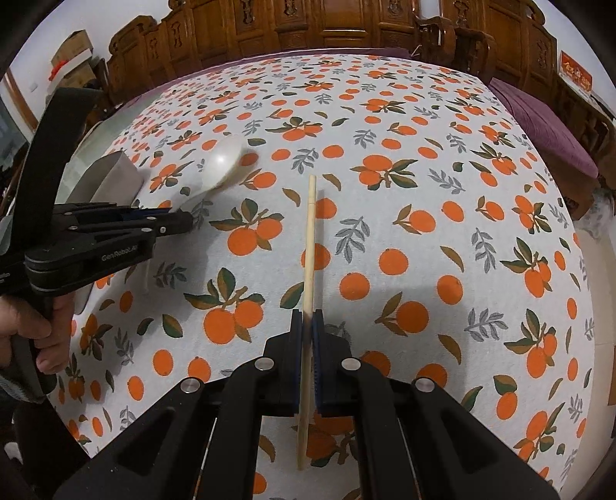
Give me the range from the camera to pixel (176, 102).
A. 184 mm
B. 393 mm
B
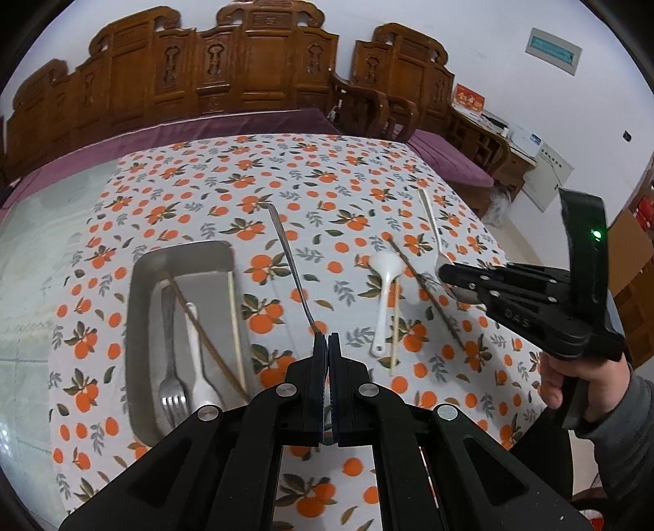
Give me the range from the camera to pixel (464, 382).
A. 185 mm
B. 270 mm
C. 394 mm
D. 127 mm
B
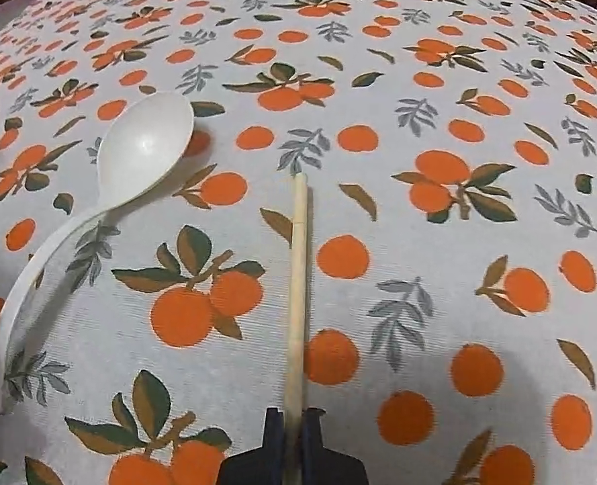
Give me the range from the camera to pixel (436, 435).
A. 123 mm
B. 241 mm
A
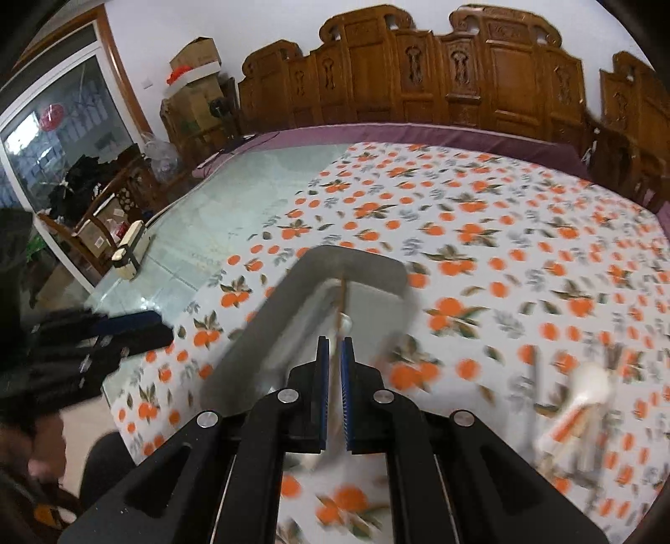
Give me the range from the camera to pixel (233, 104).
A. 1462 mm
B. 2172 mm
A
